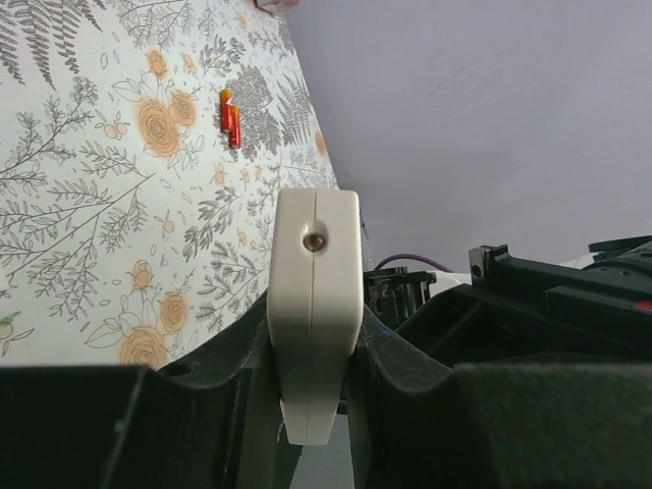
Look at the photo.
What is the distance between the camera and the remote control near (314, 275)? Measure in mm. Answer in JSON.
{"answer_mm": 80}
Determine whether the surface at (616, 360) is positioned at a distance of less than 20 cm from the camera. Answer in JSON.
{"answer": true}
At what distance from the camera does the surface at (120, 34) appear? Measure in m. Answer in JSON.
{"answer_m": 0.285}
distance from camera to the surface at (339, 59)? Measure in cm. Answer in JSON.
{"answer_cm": 63.7}
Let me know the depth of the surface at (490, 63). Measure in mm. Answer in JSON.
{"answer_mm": 589}
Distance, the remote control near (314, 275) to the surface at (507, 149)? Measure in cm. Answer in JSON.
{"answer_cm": 66.1}
